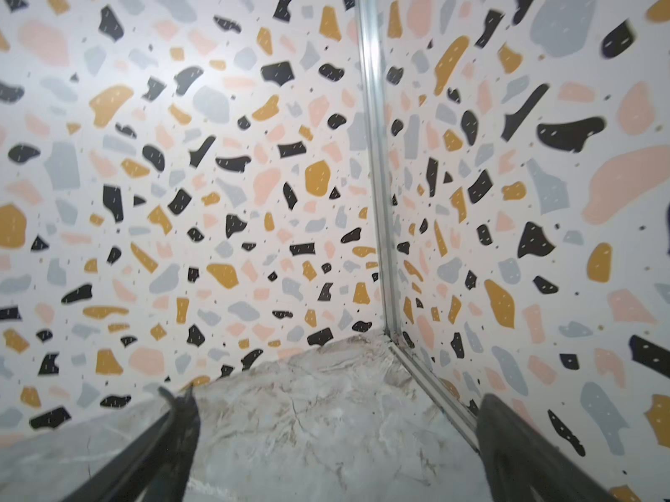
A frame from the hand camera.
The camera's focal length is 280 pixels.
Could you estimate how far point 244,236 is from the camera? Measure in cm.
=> 54.6
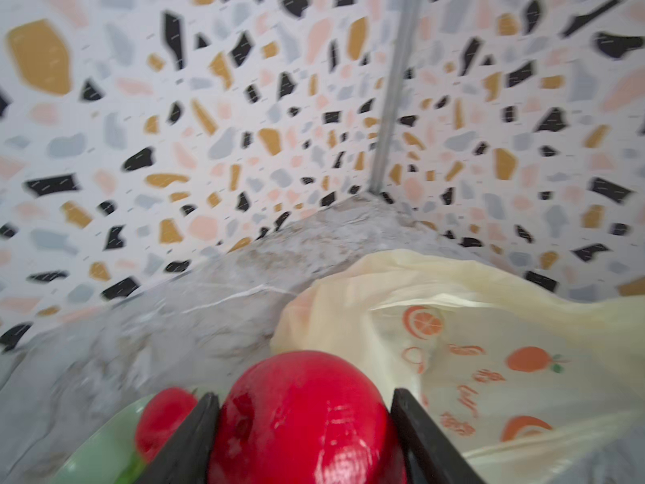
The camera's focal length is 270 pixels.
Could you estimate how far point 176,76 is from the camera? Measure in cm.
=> 37.6
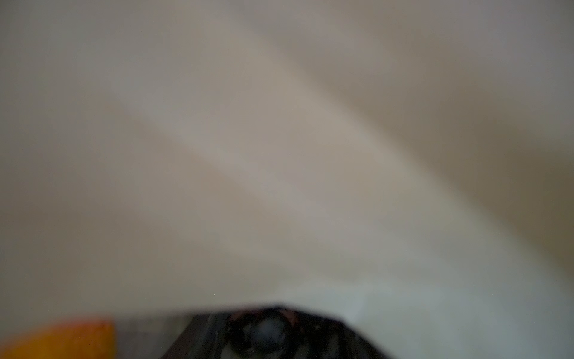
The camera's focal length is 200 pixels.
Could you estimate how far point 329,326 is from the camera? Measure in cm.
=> 9.2
